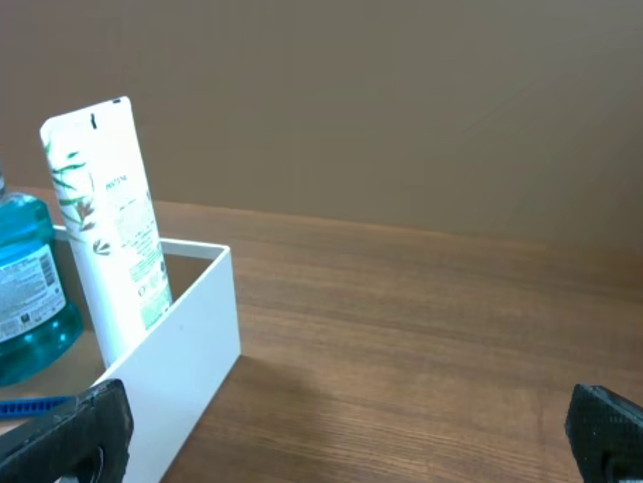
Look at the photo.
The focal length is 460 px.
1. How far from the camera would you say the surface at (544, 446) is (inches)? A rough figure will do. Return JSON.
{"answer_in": 12}
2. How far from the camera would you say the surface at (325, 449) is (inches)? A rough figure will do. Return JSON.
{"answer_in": 12}
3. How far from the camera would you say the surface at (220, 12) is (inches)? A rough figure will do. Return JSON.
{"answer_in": 22}
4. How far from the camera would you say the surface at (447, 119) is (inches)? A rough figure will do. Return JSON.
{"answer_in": 21}
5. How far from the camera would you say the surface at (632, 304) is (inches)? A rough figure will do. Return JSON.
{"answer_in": 18}
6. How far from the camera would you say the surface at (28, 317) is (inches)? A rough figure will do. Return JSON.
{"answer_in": 14}
